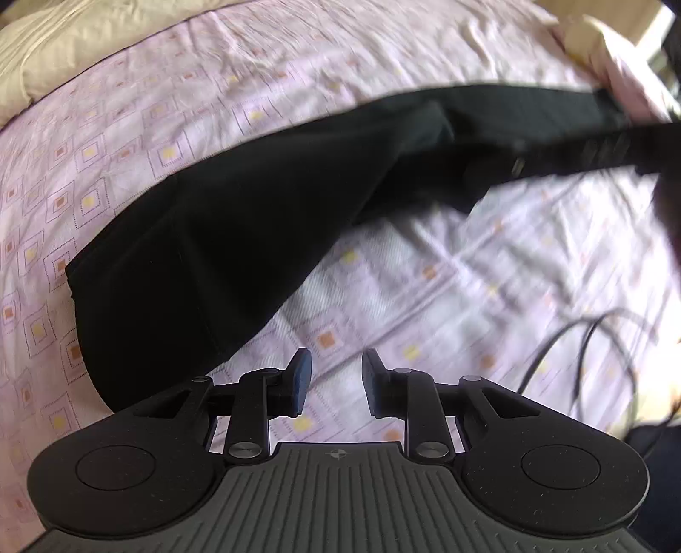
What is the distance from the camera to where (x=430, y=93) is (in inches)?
11.34

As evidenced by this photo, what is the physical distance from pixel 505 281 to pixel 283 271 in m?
0.176

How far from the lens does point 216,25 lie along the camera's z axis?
0.331m

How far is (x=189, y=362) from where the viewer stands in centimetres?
17.0

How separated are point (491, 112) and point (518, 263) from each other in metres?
0.183

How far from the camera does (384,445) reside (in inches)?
2.47

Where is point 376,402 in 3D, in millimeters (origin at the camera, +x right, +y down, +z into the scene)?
(12, 40, 99)

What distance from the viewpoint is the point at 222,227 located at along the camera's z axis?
0.576 feet

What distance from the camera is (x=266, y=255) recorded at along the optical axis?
183 millimetres

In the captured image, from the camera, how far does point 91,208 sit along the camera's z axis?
21.5 cm

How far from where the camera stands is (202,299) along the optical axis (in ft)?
0.562

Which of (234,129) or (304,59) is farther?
(304,59)

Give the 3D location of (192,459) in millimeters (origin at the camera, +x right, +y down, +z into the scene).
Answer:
(-31, 37, 54)

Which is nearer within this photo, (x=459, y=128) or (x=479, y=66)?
(x=459, y=128)

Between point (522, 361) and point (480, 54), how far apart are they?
0.451 metres

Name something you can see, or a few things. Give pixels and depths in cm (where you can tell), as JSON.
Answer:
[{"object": "pillow", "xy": [586, 38]}, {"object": "lilac patterned bed sheet", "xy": [425, 272], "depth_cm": 22.6}]

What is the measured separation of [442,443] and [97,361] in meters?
0.206

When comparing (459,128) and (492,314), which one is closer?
(492,314)
